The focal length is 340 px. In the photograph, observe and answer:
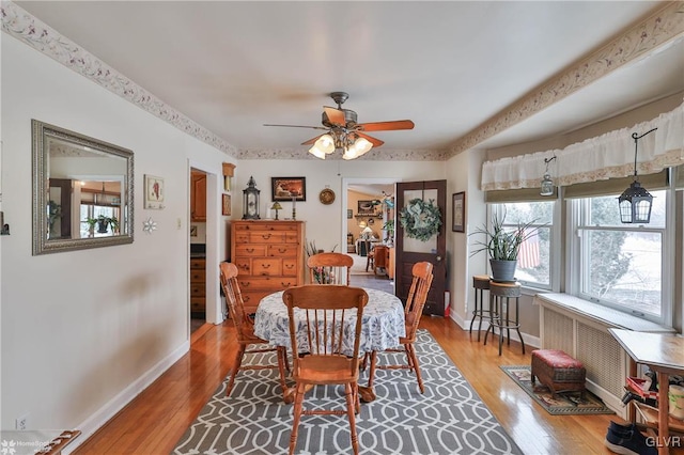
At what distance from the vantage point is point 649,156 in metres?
2.39

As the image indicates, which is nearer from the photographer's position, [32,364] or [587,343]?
[32,364]

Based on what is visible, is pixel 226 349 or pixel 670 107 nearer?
pixel 670 107

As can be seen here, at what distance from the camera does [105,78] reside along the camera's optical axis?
2322mm

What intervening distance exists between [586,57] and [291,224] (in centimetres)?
352

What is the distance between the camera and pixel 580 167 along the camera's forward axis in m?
3.03

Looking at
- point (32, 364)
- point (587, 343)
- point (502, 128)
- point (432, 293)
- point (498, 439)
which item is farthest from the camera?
point (432, 293)

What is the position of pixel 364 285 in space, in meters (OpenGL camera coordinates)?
(0.51, -1.30, -7.48)

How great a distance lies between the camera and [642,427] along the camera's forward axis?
205cm

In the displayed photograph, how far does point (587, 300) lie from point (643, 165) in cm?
134

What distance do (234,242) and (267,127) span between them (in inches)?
65.5

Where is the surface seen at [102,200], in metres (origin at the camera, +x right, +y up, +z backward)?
(-1.67, 0.19, -2.33)

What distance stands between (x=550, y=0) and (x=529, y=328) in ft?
11.1

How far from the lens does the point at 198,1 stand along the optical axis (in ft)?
5.38

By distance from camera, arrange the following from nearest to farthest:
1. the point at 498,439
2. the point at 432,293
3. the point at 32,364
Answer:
the point at 32,364
the point at 498,439
the point at 432,293

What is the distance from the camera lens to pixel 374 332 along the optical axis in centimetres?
232

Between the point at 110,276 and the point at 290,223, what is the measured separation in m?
2.44

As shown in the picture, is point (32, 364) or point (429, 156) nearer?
point (32, 364)

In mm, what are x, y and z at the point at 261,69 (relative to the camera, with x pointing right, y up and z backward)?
(-572, 1118, -2377)

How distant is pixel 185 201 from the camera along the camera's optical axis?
354cm

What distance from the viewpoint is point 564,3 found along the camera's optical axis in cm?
165

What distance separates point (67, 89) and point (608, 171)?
12.8 ft

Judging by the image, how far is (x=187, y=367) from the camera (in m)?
3.21
